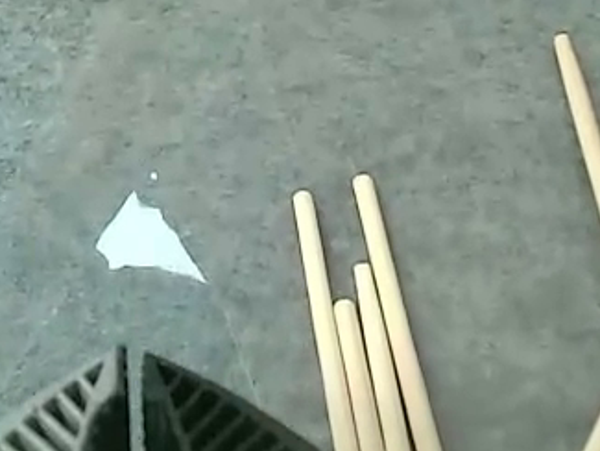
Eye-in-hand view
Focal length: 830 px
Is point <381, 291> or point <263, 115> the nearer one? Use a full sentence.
Measured from the camera, the closer of point <381, 291> and point <263, 115> is point <381, 291>.
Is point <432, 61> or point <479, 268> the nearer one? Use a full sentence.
Measured from the camera, the closer of point <432, 61> and point <479, 268> is point <479, 268>.
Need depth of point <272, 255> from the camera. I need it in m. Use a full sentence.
Point <272, 255> appears at a camera distance of 0.234 m.
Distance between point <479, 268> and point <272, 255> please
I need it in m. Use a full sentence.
A straight line from point <479, 268> to point <272, 255> would be 0.055 m long.
